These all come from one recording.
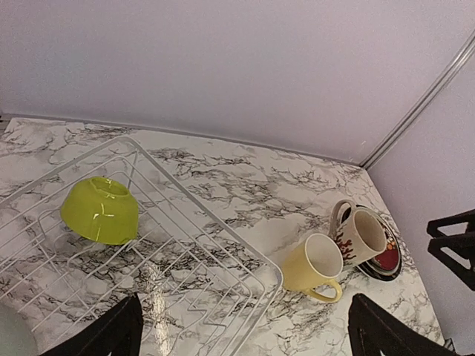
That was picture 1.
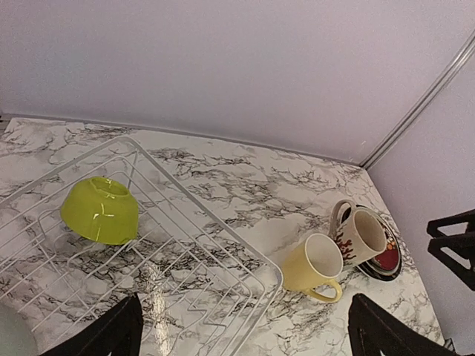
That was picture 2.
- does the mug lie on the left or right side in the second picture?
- right
